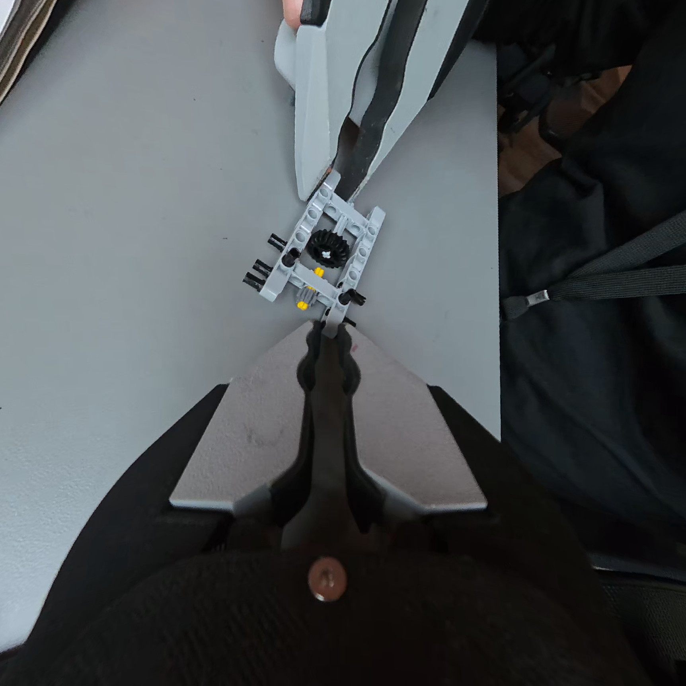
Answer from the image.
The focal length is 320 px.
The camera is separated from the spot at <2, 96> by 4.9in.
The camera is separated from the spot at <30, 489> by 3.8in.
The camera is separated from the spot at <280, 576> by 1.9in.
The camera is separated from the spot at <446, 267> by 8.6in.
